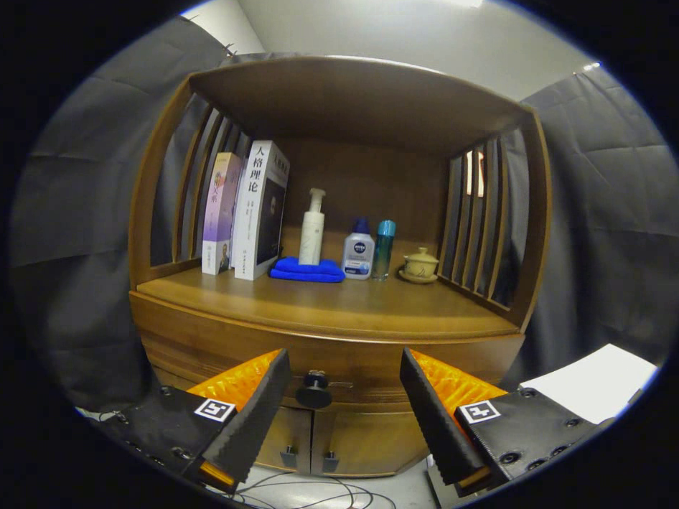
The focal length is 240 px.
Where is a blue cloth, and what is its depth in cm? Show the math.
Position in the image: (323, 273)
Opposite edges: (273, 267), (343, 272)
Span in pixels = sqrt((343 - 273)^2 + (272 - 267)^2) = 70 px
Physical span: about 12.8 cm
Depth = focal length * physical span / span in pixels = 240 * 12.8 / 70 = 43.9 cm
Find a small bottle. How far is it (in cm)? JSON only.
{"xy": [387, 226], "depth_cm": 47.9}
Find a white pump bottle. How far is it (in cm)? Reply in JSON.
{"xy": [314, 217], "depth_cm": 46.1}
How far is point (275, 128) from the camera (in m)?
0.45
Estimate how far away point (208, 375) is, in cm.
22.0
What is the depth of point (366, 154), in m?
0.55
